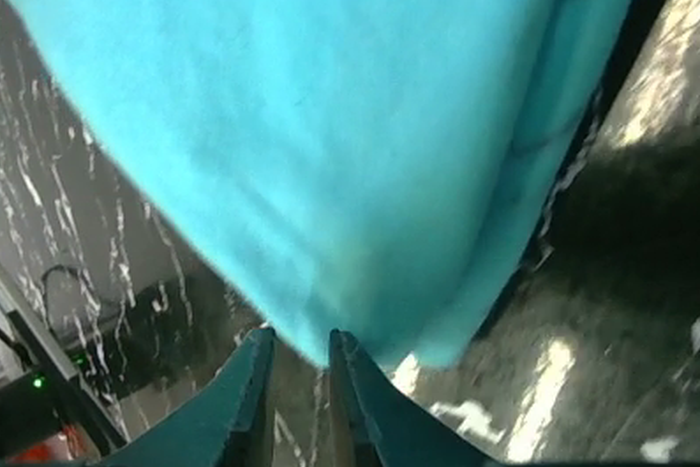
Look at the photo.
* **the turquoise cloth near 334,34 horizontal offset from tool tip:** right: 6 millimetres
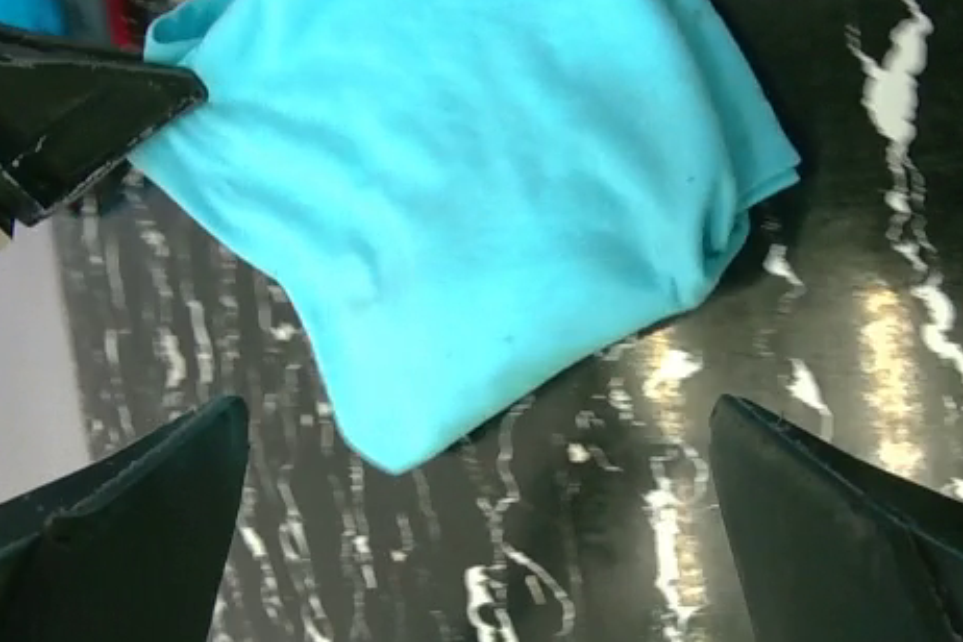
* **the turquoise cloth near 488,134 horizontal offset from tool tip:** right: 3 millimetres
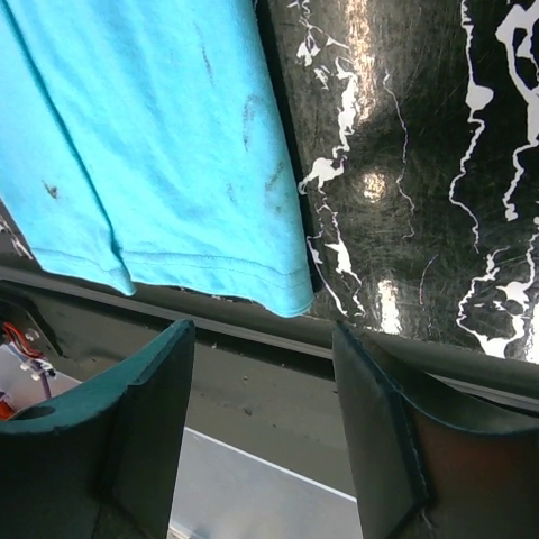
* **the turquoise cloth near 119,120 horizontal offset from tool tip:** left: 64 millimetres
